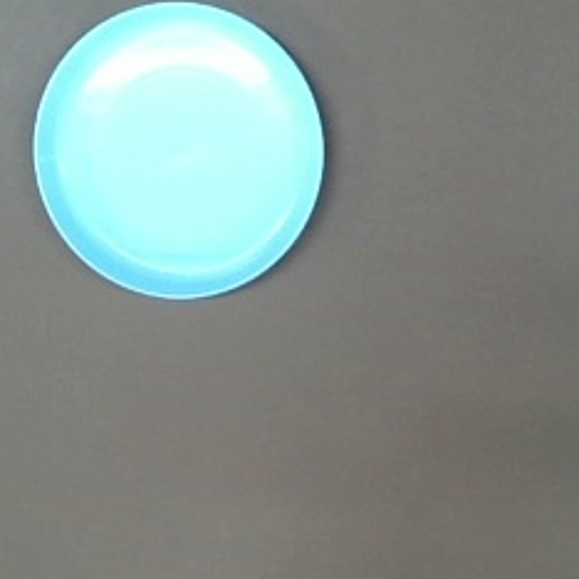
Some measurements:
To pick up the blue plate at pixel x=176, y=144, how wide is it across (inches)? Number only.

7.4

